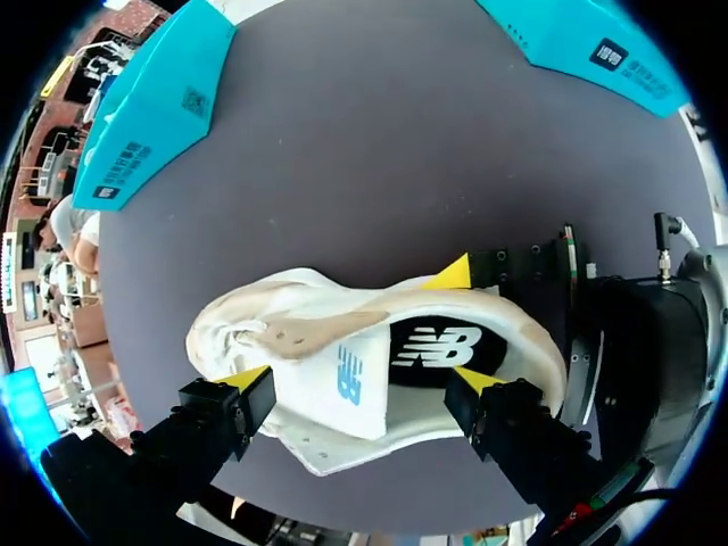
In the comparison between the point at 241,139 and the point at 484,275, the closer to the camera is the point at 484,275.
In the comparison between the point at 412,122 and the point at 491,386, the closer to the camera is the point at 491,386.
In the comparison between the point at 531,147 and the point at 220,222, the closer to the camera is the point at 531,147.
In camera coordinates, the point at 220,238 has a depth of 0.229 metres.
